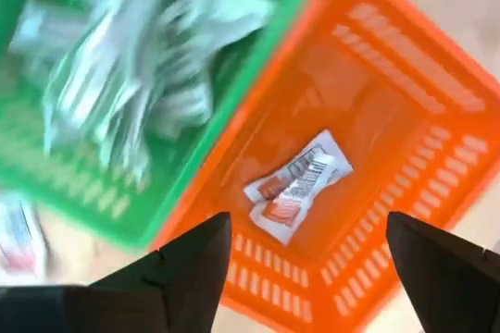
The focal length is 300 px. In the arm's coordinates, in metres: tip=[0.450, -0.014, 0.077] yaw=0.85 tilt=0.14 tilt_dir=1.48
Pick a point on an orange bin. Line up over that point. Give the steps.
Orange bin: at (368, 78)
Where the gripper would land: (284, 171)
Gap right in the picture ≈ 0.048 m
Gap up in the picture ≈ 0.053 m
Picture right, in the arm's axes = (cos(yaw), sin(yaw)) = (cos(0.85), sin(0.85)) = (0.660, 0.751)
Picture up, in the arm's axes = (-sin(yaw), cos(yaw)) = (-0.751, 0.660)
Move = gap right · picture right + gap up · picture up = 0.048 · (0.660, 0.751) + 0.053 · (-0.751, 0.660) = (-0.008, 0.071) m
New position = tip + move = (0.450, -0.014) + (-0.008, 0.071) = (0.442, 0.057) m
Length of the move = √((-0.008)² + 0.071²) = 0.071 m
Already lined up (within 0.02 m)? 0.071 ≥ 0.02, so no
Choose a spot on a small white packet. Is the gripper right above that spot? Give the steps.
Small white packet: at (279, 215)
Where the gripper would land: (284, 171)
Gap right in the picture ≈ -0.003 m
Gap up in the picture ≈ -0.028 m
Picture right, in the arm's axes = (cos(yaw), sin(yaw)) = (cos(0.85), sin(0.85)) = (0.660, 0.751)
Picture up, in the arm's axes = (-sin(yaw), cos(yaw)) = (-0.751, 0.660)
Move = gap right · picture right + gap up · picture up = -0.003 · (0.660, 0.751) + (-0.028) · (-0.751, 0.660) = (0.019, -0.021) m
New position = tip + move = (0.450, -0.014) + (0.019, -0.021) = (0.469, -0.035) m
Length of the move = √(0.019² + (-0.021)²) = 0.028 m
Lined up (within 0.02 m)? 0.028 ≥ 0.02, so no
